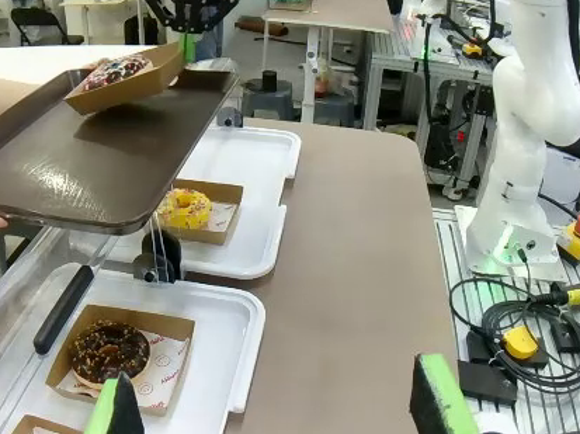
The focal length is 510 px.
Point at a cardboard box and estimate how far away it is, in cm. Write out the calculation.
Pixel: (166, 58)
Edges: (76, 109), (182, 56)
Span in pixels = √((182 - 76)² + (109 - 56)²) = 119 px
Actual span ≈ 15.4 cm
Distance from the camera = focal length · actual span / span in pixels = 510 · 15.4 / 119 = 66.0 cm
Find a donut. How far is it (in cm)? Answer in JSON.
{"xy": [184, 207], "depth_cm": 80.2}
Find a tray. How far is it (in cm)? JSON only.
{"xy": [44, 165], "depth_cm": 55.5}
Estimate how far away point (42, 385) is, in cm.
53.2
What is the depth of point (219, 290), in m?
0.651
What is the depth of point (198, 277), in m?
0.704
